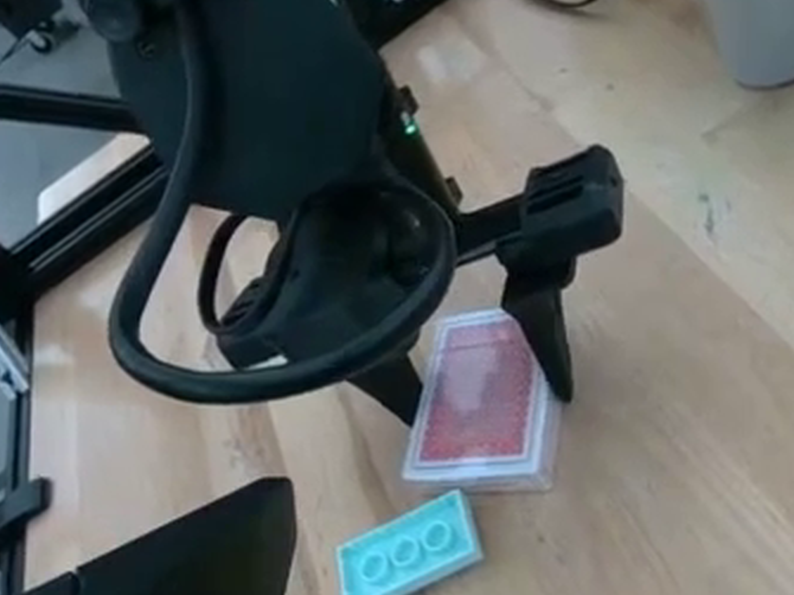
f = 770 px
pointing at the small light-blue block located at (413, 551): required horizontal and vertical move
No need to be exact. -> Left by 5 cm, down by 13 cm
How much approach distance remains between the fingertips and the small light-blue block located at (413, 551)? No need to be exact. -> About 19 cm
